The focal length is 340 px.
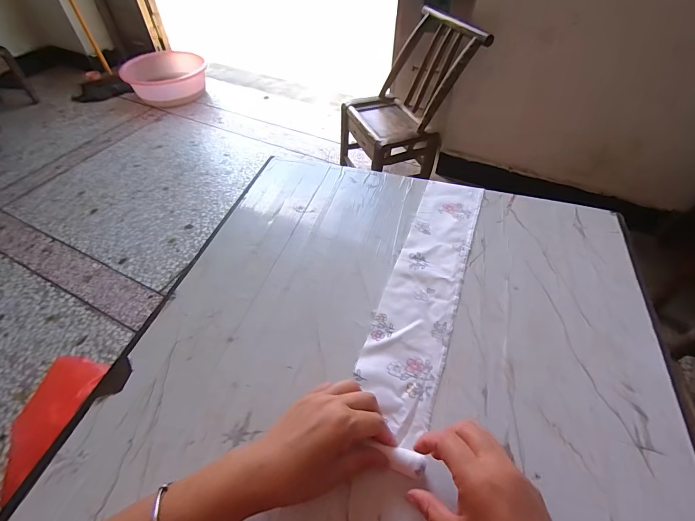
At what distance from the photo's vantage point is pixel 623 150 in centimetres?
128.3

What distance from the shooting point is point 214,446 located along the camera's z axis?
336 mm

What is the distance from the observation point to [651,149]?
123.2 cm

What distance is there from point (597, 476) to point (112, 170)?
6.768 ft

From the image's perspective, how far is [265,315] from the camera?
0.429 metres

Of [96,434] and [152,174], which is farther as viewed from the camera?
[152,174]

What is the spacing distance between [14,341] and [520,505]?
1506mm

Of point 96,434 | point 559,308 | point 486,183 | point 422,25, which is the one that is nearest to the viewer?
point 96,434

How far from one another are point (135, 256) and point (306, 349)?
121.8cm

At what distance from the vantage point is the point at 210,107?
216.6cm

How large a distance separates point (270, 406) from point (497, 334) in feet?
0.900

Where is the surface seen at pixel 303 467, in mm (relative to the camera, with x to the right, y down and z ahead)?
(-34, 161, 267)

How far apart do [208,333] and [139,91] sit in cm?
240.7

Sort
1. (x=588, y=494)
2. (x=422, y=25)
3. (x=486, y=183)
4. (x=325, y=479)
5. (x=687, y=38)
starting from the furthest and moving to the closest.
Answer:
(x=486, y=183) → (x=422, y=25) → (x=687, y=38) → (x=588, y=494) → (x=325, y=479)

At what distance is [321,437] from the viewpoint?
27.5 centimetres

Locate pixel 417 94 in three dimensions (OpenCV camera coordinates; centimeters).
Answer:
(29.0, -68.6, 141.9)

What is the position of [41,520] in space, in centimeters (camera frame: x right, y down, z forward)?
(-26.9, 22.8, 30.1)

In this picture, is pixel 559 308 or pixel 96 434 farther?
pixel 559 308

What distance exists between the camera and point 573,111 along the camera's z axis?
4.281ft

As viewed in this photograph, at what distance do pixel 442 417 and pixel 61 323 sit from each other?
52.42 inches

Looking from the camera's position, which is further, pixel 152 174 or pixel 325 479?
pixel 152 174

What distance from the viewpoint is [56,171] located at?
170.2cm

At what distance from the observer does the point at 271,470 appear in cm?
26.3
